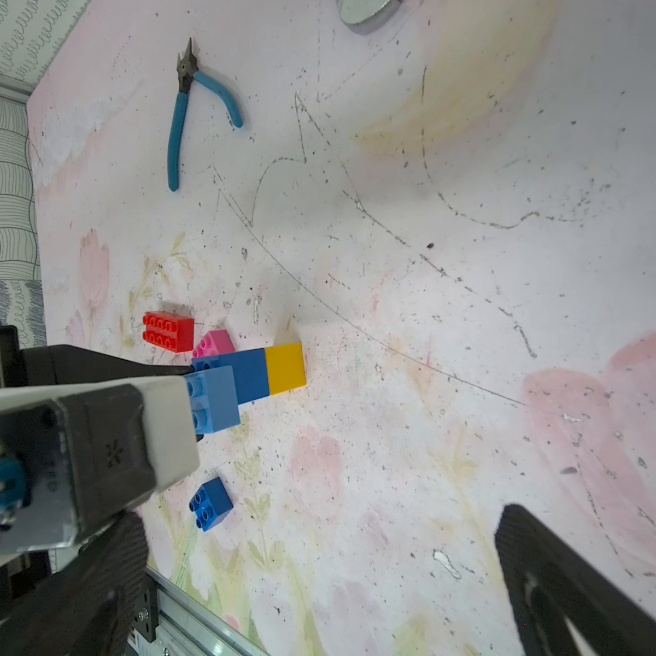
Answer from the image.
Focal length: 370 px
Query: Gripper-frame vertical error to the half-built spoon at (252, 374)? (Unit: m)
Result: down: 0.05 metres
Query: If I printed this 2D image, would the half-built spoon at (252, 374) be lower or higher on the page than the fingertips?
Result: higher
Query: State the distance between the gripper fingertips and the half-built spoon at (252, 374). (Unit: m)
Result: approx 0.16 metres
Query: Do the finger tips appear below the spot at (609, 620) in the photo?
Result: no
